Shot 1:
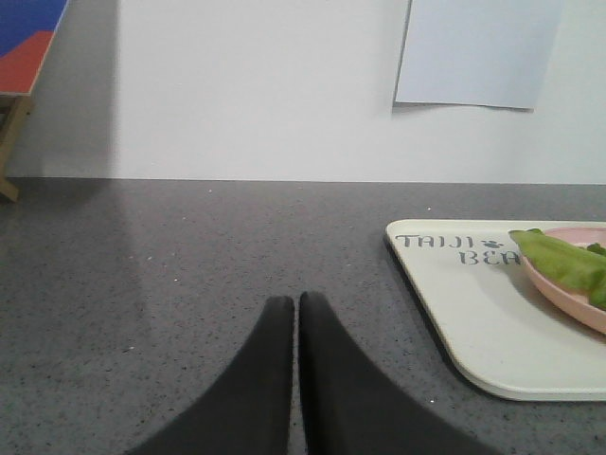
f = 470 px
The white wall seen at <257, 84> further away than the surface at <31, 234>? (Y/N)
Y
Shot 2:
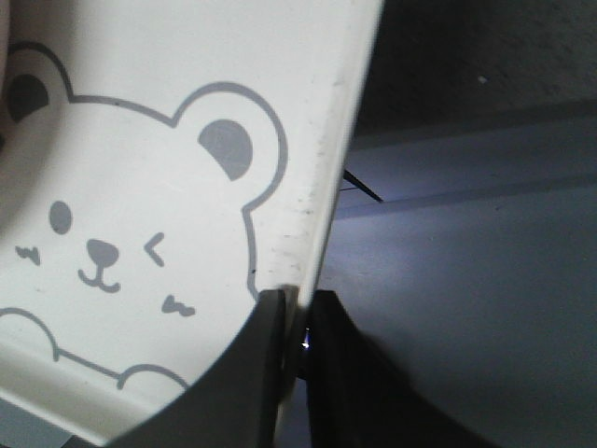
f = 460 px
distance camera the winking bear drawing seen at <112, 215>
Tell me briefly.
Roughly 13.7 centimetres.
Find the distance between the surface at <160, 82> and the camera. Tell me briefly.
Estimated at 12.7 centimetres.
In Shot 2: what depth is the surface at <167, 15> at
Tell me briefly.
I'd estimate 12.3 centimetres.
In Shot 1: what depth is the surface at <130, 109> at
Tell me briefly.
Looks like 64.2 centimetres.
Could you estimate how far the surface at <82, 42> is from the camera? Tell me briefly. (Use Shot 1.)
Close to 60.8 centimetres.
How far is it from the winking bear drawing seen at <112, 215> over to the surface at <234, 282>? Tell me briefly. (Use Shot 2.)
~4.3 centimetres
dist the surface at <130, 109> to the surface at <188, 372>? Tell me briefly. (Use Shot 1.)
Somewhere around 45.2 centimetres.
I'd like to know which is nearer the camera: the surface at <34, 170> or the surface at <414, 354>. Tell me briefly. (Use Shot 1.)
The surface at <414, 354> is closer.
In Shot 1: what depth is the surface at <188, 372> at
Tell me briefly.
The camera is 28.7 centimetres from the surface at <188, 372>.
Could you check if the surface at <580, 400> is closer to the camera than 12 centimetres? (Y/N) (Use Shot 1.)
N
